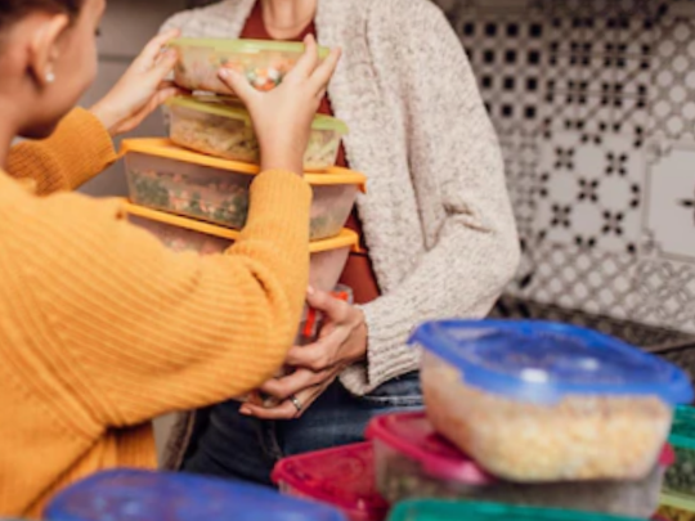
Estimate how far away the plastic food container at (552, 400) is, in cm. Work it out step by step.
Edge pixels: (422, 398), (693, 398)
Physical span ≈ 17.2 cm
Span in pixels = 693 - 422 = 271 px
Focal length ≈ 1060 px
Distance = focal length * physical span / span in pixels = 1060 * 17.2 / 271 = 67.3 cm
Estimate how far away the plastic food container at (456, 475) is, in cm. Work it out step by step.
Edge pixels: (367, 439), (672, 458)
Physical span ≈ 20.3 cm
Span in pixels = sqrt((672 - 367)^2 + (458 - 439)^2) = 306 px
Distance = focal length * physical span / span in pixels = 1060 * 20.3 / 306 = 70.3 cm
